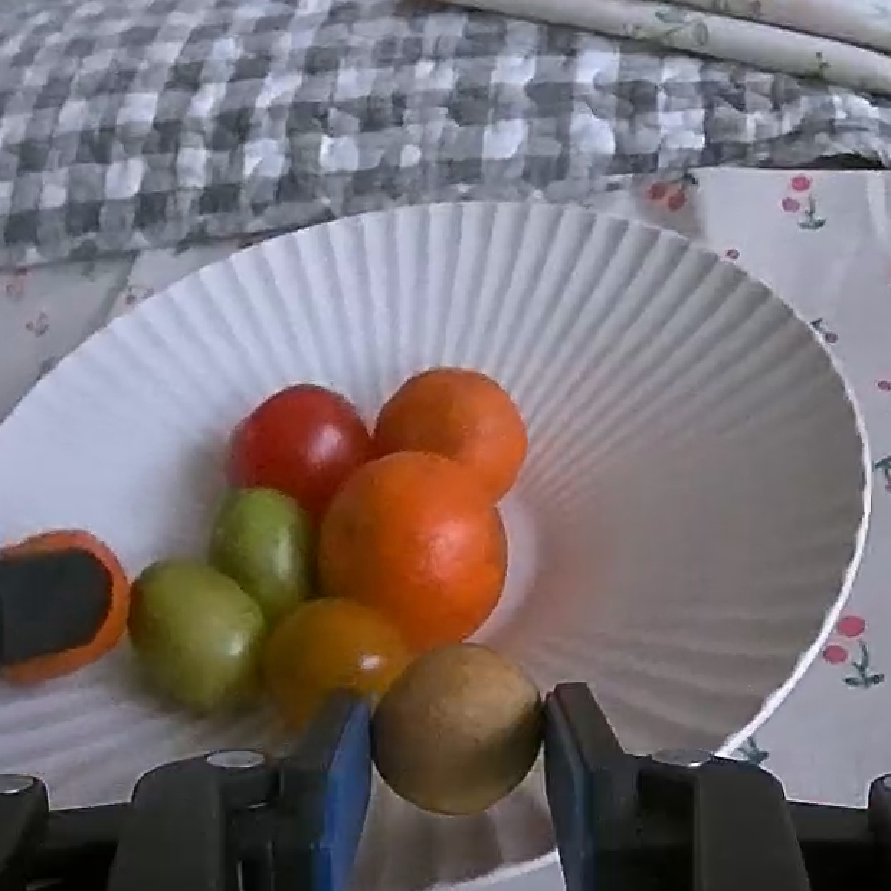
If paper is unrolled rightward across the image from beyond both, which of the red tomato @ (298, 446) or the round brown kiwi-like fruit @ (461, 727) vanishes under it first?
the red tomato
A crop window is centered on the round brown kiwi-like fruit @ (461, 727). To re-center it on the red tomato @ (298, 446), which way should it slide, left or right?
left
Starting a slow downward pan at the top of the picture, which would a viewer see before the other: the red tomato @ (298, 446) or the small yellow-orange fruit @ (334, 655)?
the red tomato
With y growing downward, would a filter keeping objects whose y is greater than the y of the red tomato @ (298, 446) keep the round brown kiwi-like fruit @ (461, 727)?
yes
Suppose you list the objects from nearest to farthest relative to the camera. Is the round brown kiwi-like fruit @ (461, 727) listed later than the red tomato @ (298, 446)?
no
